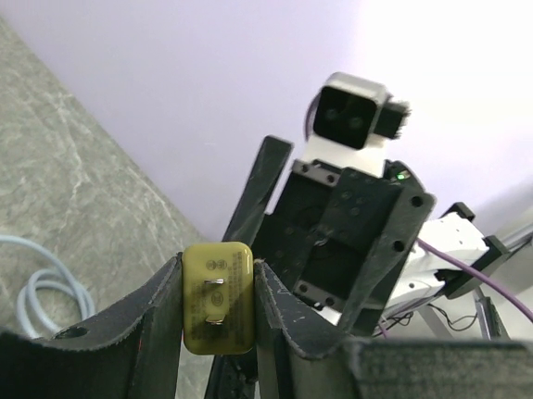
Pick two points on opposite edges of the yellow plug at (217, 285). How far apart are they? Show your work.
Physical size ≈ 3.9 cm
Edge pixels: (217, 243), (219, 355)
Apparent size = √((219 - 217)² + (355 - 243)²) = 112 px
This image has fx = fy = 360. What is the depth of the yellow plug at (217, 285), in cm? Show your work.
Depth = focal length × physical size / apparent size = 360 × 3.9 / 112 = 12.5 cm
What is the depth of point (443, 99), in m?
0.665
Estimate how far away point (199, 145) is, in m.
0.737
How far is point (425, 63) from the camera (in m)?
0.645
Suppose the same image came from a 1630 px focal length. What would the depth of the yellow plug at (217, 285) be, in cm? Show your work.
Depth = focal length × physical size / apparent size = 1630 × 3.9 / 112 = 56.8 cm
